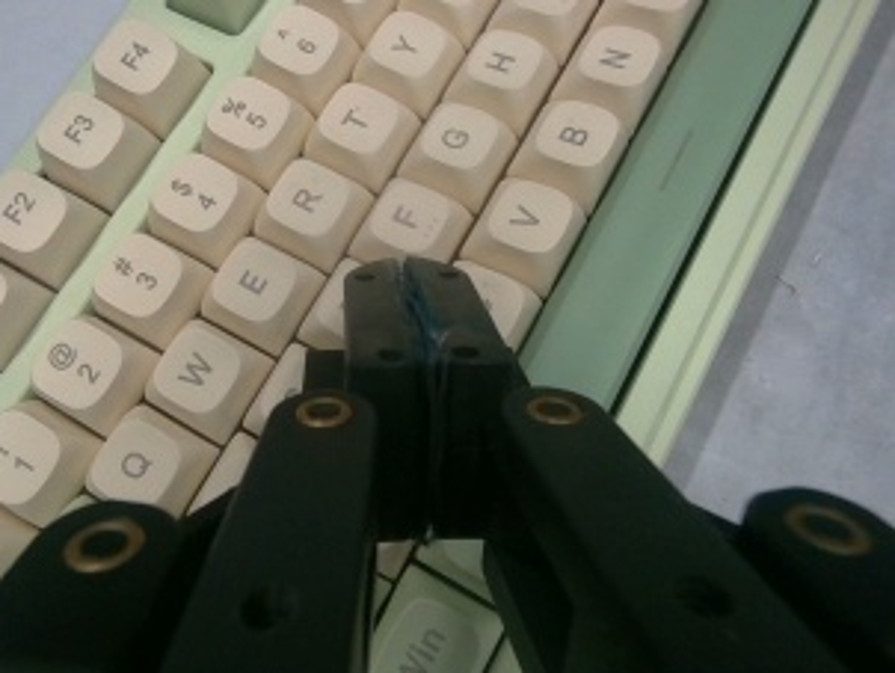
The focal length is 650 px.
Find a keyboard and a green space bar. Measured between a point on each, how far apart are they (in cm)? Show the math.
Keyboard: at (543, 140), depth ≈ 11.8 cm
Green space bar: at (591, 330), depth ≈ 10.8 cm
Offset in the image plane ≈ 3.6 cm
Depth offset = 11.8 - 10.8 = 1.0 cm
Total distance = √(offset in the image plane² + depth offset²) = √(3.6² + 1.0²) = 3.7 cm
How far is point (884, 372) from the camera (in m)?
0.125
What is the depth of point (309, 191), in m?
0.120
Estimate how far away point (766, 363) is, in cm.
12.9
